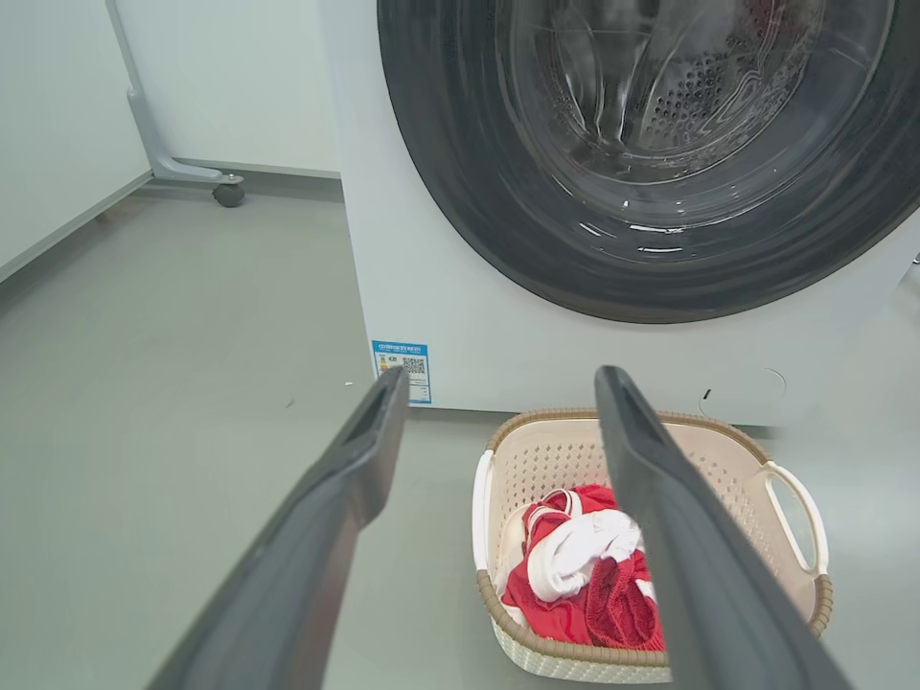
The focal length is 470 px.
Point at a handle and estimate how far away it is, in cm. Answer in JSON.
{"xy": [772, 468], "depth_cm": 45.7}
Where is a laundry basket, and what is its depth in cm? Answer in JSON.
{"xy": [542, 456], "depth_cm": 52.1}
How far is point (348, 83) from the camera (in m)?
0.379
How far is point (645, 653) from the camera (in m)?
0.348
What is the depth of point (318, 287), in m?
0.901
